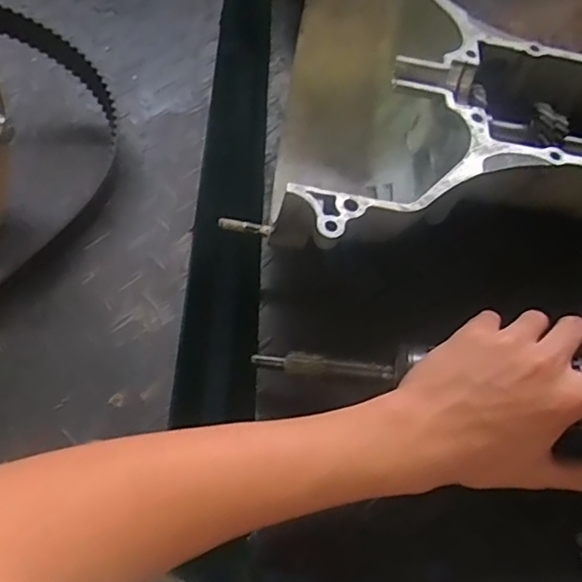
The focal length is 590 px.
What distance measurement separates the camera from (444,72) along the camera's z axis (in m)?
0.44

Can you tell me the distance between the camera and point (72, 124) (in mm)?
570

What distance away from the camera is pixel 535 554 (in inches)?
15.16

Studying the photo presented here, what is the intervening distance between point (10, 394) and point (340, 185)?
1.055 ft

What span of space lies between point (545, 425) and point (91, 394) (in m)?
0.31

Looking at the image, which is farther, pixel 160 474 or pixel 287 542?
pixel 287 542

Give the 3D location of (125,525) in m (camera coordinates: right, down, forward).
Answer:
(-0.079, 0.112, 0.280)

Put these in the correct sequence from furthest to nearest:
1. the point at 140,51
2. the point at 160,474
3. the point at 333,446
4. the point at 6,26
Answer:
the point at 140,51
the point at 6,26
the point at 333,446
the point at 160,474

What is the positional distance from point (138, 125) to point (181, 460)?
1.242 ft

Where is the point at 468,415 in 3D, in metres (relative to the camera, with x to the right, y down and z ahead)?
(0.103, 0.073, 0.349)

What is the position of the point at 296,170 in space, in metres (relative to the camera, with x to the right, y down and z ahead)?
(0.005, -0.108, 0.530)

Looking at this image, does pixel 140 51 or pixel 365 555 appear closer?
pixel 365 555

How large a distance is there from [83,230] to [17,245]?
59mm

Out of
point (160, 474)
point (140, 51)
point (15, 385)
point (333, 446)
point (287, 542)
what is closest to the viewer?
point (160, 474)

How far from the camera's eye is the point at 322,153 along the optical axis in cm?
53.8

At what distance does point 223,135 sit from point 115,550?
733mm

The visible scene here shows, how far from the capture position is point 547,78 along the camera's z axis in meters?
0.47

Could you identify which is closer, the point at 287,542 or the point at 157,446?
the point at 157,446

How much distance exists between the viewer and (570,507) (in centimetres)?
39.9

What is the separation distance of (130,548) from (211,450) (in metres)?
0.06

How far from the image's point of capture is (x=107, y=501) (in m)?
0.28

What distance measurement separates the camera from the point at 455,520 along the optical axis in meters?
0.39

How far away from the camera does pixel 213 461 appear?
0.31 m
